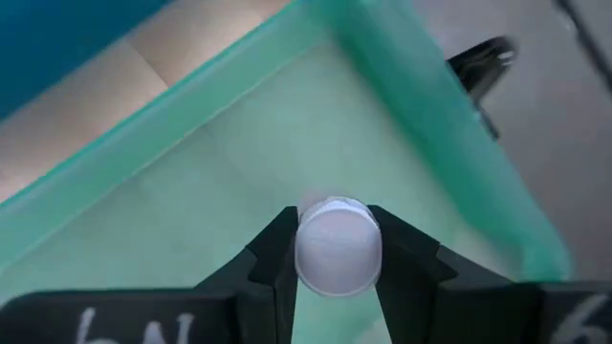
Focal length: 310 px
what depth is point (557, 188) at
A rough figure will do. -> 9 inches
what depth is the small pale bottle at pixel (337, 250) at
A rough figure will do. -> 3 inches
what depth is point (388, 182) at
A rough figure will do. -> 8 inches
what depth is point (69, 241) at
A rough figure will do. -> 7 inches
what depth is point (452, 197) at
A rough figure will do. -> 8 inches
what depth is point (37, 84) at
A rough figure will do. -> 6 inches
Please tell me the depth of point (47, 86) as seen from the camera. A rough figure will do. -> 6 inches
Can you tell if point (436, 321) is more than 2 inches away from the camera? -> yes
